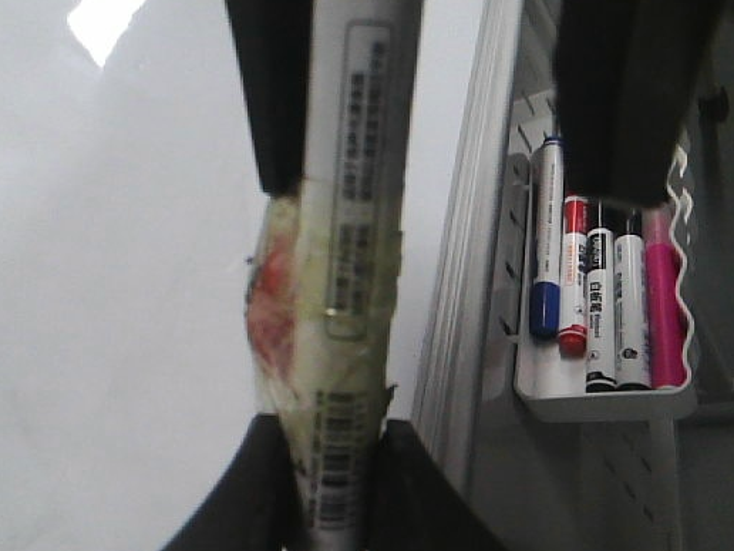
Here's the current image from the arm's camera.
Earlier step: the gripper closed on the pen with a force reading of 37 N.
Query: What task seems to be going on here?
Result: Handling a whiteboard marker near a whiteboard
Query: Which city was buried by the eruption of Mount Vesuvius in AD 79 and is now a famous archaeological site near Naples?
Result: Pompeii was buried by the eruption of Mount Vesuvius in AD 79.
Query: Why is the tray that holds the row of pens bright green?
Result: The tray isn't green; it is white.
Query: Now find how far the white tray at column 603, row 399 is from the white marker pen at column 356, row 241. (in millimetres)
Result: 310mm
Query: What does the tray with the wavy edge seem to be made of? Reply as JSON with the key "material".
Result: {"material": "plastic"}
Query: The spot at pixel column 384, row 57 — depth? (in millimetres)
Result: 83mm
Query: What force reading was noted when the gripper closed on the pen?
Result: 37 N
Query: Which would the camera see as farther away: the white tray at column 603, row 399 or the spot at pixel column 380, row 83?
Result: the white tray at column 603, row 399
